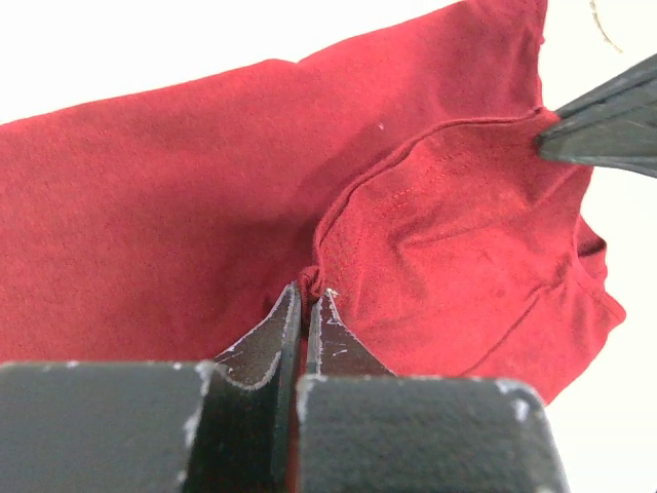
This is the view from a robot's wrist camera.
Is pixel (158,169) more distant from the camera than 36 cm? Nope.
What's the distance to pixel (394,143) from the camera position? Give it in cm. About 22.0 cm.
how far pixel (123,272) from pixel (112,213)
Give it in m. About 0.023 m.
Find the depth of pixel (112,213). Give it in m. About 0.151 m.
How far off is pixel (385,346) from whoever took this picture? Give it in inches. About 7.7 in.
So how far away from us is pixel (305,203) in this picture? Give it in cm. About 19.1 cm.
